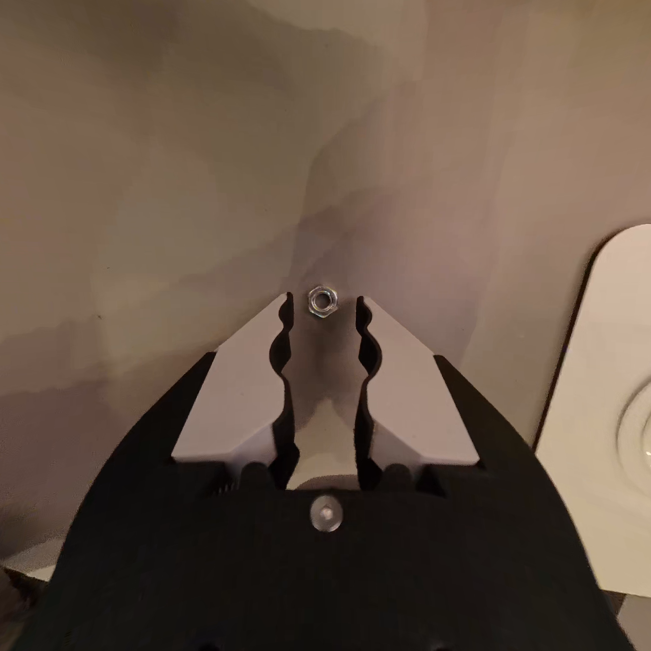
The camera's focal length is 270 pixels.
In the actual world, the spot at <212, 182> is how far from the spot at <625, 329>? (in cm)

Around 25.3 centimeters.

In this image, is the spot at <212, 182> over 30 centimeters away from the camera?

No.

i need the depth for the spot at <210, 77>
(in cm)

Around 14.6 centimeters.

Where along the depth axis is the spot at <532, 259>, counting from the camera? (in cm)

Around 15.9 centimeters.

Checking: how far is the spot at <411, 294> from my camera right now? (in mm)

Around 161 millimeters.

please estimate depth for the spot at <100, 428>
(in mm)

Around 167 millimeters.

